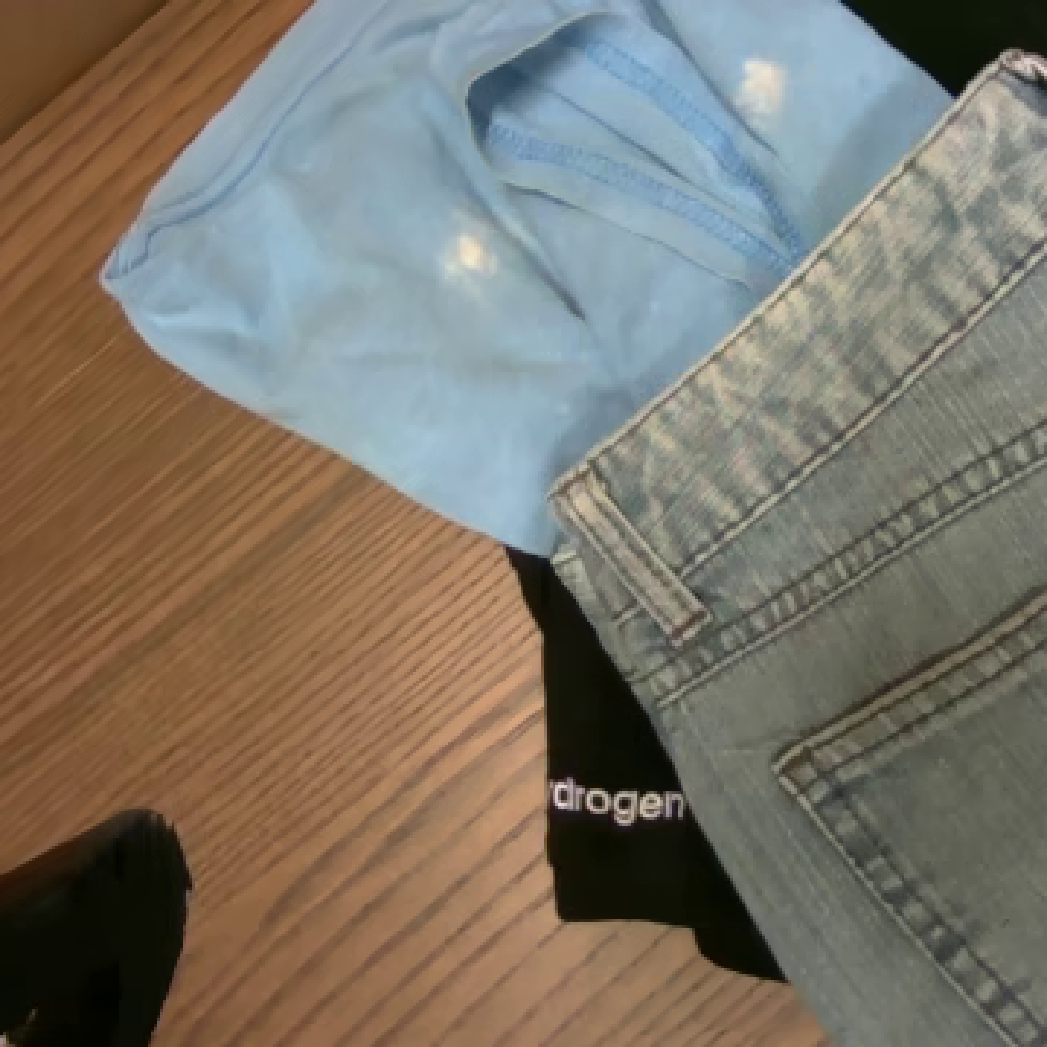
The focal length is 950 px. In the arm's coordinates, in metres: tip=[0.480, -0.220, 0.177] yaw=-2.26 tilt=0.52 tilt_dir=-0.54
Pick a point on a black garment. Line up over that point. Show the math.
Black garment: at (635, 862)
Where the gripper would land: (673, 707)
Error right in the picture ≈ -0.011 m
Error up in the picture ≈ -0.044 m
Picture right, in the arm's axes = (cos(yaw), sin(yaw)) = (cos(-2.26), sin(-2.26)) = (-0.636, -0.772)
Picture up, in the arm's axes = (-sin(yaw), cos(yaw)) = (0.772, -0.636)
Move = error right × picture right + error up × picture up = -0.011 × (-0.636, -0.772) + (-0.044) × (0.772, -0.636) = (-0.027, 0.036) m
Goal = tip + move = (0.480, -0.220) + (-0.027, 0.036) = (0.453, -0.184) m
Length of the move = √((-0.027)² + 0.036²) = 0.045 m
Lined up before moving (within 0.02 m)? 0.045 ≥ 0.02, so no
